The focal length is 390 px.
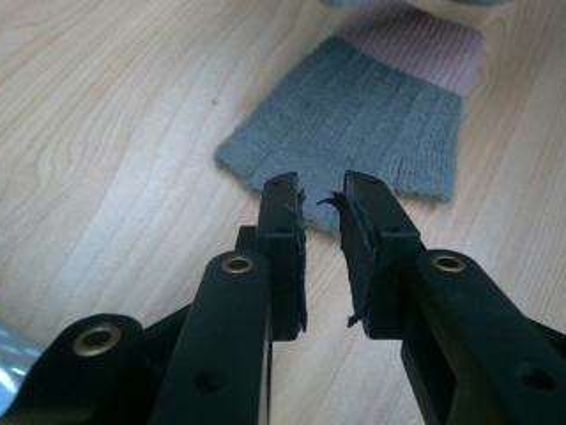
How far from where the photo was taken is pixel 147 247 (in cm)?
17.9

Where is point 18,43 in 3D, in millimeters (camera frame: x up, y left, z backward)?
(94, 147, -217)

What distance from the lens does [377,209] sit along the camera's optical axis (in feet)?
0.294

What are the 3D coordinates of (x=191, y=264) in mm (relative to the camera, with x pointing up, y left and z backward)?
(-24, 42, -177)

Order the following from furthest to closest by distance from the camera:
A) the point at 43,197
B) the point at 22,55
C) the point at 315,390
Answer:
the point at 22,55 > the point at 43,197 > the point at 315,390

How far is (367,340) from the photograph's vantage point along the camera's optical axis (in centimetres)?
17.1

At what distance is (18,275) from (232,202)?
9.8 centimetres

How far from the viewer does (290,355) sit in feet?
0.546

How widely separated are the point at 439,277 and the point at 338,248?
0.376 feet

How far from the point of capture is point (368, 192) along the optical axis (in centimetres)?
9.9

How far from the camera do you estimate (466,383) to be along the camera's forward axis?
5.5 cm

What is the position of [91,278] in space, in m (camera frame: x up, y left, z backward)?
(-0.029, 0.085, -0.172)

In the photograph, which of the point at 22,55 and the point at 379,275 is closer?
the point at 379,275

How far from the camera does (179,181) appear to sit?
19.2cm

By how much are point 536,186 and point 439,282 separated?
18.0 centimetres

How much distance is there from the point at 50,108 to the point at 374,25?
19.4 cm

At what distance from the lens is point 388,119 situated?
21.4cm

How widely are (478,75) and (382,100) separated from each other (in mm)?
69

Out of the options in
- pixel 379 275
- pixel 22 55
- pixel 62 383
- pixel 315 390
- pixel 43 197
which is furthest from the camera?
pixel 22 55

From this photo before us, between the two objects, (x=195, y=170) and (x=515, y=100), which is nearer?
(x=195, y=170)

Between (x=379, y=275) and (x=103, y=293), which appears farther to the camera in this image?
(x=103, y=293)

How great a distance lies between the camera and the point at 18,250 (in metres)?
0.174

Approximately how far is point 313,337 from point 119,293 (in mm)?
88
